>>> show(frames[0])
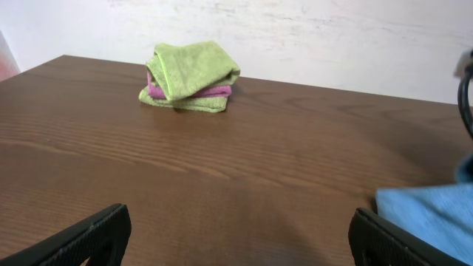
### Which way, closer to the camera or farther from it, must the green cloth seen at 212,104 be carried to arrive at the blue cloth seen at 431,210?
closer

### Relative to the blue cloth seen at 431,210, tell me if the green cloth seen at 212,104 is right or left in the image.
left

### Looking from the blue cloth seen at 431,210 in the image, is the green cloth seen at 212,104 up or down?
up

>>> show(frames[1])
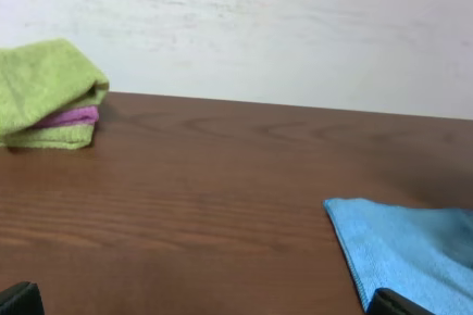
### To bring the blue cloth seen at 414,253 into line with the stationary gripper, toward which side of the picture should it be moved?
left

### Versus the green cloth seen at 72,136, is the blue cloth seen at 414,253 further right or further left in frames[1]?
right

